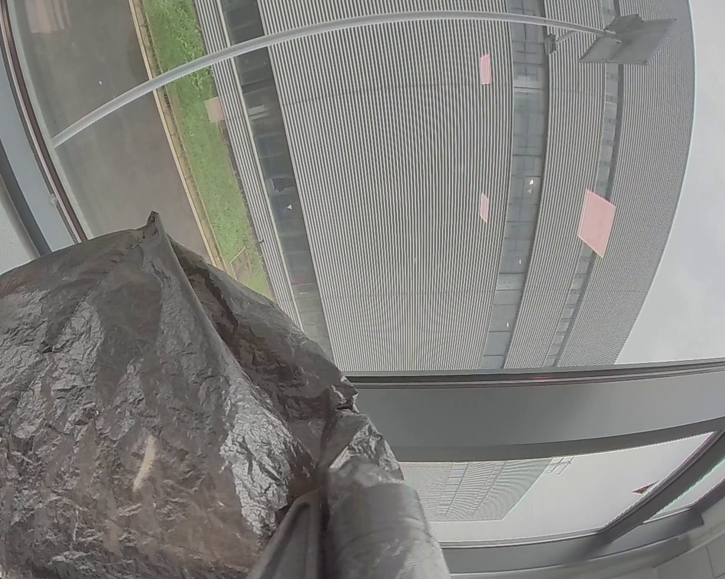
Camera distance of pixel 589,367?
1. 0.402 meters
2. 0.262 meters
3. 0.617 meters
3.
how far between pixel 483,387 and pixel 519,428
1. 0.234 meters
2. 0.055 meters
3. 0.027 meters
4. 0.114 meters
4.
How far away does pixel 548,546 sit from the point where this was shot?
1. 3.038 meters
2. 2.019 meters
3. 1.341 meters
3.
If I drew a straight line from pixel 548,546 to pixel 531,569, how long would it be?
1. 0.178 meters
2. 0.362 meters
1.
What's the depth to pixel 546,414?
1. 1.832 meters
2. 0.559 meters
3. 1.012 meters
2.
